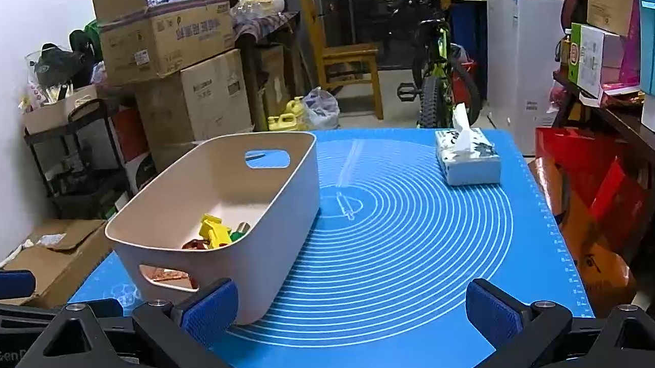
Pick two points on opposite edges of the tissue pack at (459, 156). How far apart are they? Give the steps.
True size ≈ 9.7 cm
Opposite edges: (438, 158), (497, 154)
Apparent size = √((497 - 438)² + (158 - 154)²) = 59 px
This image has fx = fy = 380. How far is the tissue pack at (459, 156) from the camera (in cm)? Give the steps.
Distance from the camera = focal length × true size / apparent size = 380 × 9.7 / 59 = 62.5 cm
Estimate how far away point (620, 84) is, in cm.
85.9
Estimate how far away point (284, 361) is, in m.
0.34
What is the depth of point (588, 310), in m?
0.35
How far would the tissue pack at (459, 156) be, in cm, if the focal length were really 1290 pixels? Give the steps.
Distance from the camera = focal length × true size / apparent size = 1290 × 9.7 / 59 = 212.1 cm
